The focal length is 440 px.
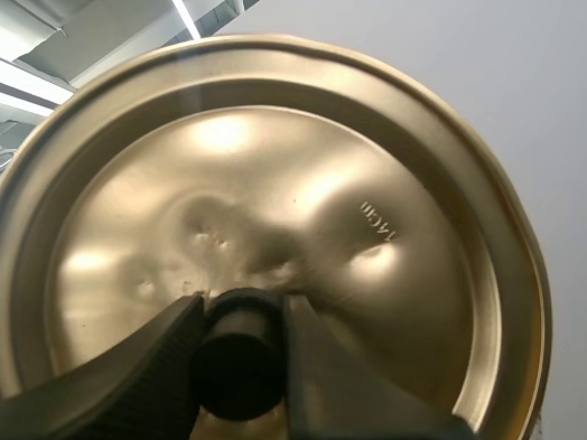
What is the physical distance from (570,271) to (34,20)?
1761 mm

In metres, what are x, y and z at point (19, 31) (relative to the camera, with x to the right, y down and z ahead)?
(-0.969, -0.666, 1.489)

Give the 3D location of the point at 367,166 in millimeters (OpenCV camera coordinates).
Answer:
(26, -19, 154)

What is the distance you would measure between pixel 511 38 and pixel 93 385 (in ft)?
1.212

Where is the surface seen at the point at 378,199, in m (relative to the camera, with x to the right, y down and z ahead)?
(0.030, -0.007, 0.154)

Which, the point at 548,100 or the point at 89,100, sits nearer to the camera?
the point at 89,100

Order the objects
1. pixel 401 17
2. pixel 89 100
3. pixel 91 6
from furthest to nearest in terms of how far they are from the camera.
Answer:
pixel 91 6, pixel 401 17, pixel 89 100

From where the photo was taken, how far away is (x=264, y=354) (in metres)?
0.109

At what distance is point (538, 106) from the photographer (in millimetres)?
343

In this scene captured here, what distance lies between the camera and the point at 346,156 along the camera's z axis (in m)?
0.155

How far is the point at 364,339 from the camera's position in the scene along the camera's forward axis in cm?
15.6

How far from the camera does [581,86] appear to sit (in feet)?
1.130

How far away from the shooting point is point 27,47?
61.62 inches

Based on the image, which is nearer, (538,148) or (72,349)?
(72,349)

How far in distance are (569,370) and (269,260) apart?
33.6 centimetres

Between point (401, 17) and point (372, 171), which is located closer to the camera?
point (372, 171)

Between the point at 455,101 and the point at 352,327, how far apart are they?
0.796 ft

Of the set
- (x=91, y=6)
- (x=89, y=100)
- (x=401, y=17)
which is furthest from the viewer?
(x=91, y=6)

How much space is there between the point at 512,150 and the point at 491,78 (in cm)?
5.9

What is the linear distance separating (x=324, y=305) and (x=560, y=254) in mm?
295

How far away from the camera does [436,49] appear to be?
1.080ft

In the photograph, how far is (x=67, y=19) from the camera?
5.112 ft

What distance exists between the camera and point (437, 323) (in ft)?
0.512
